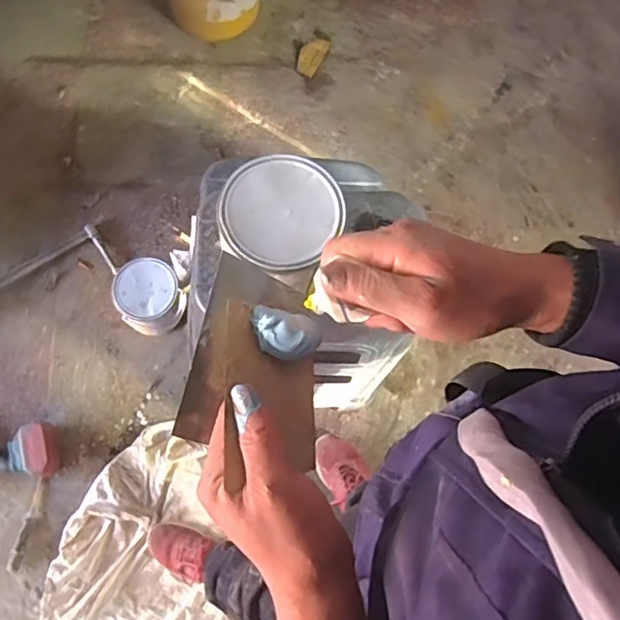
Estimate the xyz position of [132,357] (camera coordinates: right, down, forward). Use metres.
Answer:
(-0.456, 0.123, 1.416)

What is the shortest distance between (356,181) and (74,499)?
991 mm

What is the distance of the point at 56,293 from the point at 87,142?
445mm

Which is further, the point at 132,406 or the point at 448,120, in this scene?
the point at 448,120

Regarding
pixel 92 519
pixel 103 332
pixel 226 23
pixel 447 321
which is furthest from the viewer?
pixel 226 23

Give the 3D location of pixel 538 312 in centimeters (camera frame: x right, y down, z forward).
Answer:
(14.3, 0.2, 37.5)

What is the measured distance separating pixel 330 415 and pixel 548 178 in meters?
0.907

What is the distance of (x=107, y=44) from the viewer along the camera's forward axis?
1653 mm

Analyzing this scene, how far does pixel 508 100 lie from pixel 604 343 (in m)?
1.502

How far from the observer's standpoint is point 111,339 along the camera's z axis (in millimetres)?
1410

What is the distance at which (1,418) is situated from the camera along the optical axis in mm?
1348

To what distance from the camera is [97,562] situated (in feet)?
4.192

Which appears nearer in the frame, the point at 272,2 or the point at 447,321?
the point at 447,321

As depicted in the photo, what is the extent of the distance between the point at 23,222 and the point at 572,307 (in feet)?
4.811

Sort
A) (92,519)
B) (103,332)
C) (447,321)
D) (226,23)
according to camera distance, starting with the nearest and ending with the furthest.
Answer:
(447,321) → (92,519) → (103,332) → (226,23)

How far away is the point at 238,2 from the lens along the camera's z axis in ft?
5.177

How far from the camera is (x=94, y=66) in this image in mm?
1633

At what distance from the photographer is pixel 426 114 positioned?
1674 millimetres

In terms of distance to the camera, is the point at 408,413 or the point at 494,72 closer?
the point at 408,413

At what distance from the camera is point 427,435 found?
491 millimetres

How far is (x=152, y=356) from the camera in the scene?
4.698 feet

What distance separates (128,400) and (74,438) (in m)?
0.161

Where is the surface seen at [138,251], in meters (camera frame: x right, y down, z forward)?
(-0.462, -0.156, 1.484)
